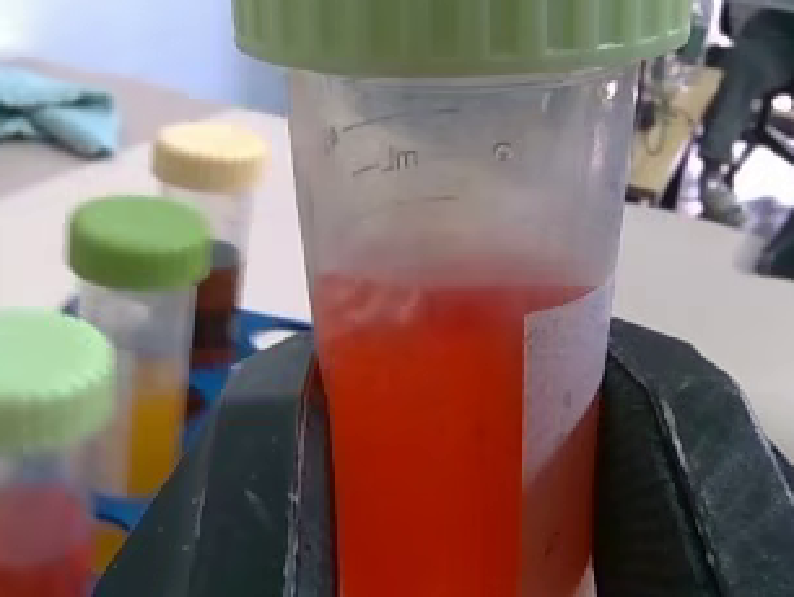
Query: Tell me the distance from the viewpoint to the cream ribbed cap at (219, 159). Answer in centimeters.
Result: It's about 30.2 cm away.
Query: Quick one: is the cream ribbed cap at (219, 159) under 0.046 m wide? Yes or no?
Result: Yes.
